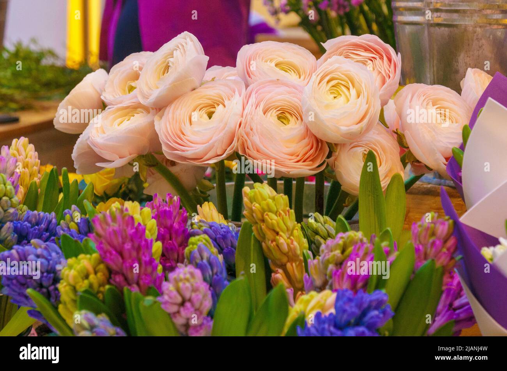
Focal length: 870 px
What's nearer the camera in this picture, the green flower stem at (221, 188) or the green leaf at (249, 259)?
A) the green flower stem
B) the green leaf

B) the green leaf

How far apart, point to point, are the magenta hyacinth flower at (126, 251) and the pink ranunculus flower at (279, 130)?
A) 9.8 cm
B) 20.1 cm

B) 20.1 cm

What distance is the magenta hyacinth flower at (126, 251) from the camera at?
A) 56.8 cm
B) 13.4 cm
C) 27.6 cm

A) 56.8 cm

